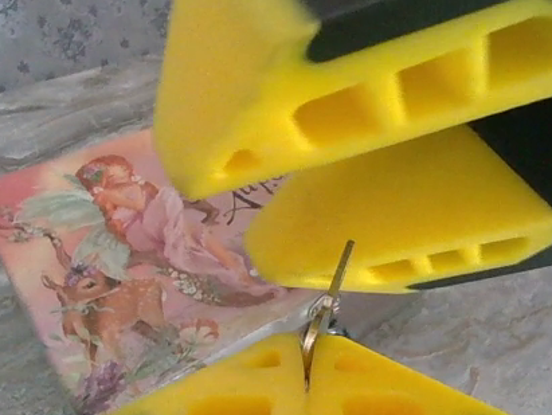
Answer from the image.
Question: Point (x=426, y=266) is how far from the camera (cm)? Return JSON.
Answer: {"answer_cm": 11.2}

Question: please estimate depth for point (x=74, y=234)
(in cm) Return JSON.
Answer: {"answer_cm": 28.8}

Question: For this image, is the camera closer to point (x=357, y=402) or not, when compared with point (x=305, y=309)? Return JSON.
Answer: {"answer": true}

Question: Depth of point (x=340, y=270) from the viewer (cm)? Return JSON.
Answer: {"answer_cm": 10.2}

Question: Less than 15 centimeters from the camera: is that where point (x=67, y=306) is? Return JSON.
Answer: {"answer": false}

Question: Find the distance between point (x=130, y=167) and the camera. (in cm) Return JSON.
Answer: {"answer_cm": 33.3}

